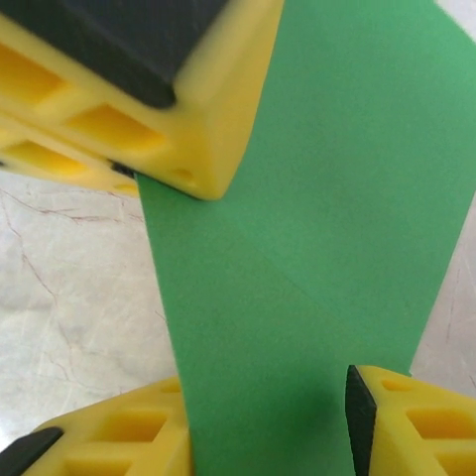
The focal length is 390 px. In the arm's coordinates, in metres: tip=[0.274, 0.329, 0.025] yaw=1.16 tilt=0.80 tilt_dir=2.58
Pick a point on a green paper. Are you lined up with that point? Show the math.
Green paper: at (297, 278)
Going straight down, the gripper lands at: (287, 386)
Gap right in the picture ~ 0.004 m
Gap up in the picture ~ 0.027 m
Picture right, in the arm's axes = (cos(yaw), sin(yaw)) = (cos(1.16), sin(1.16)) = (0.399, 0.917)
Picture up, in the arm's axes = (-sin(yaw), cos(yaw)) = (-0.917, 0.399)
Move = gap right * picture right + gap up * picture up = 0.004 * (0.399, 0.917) + 0.027 * (-0.917, 0.399) = (-0.023, 0.014) m
New position = tip + move = (0.274, 0.329) + (-0.023, 0.014) = (0.251, 0.343) m
Distance to move = sqrt((-0.023)**2 + 0.014**2) = 0.027 m
Lined up (within 0.02 m)? 0.027 >= 0.02, so no
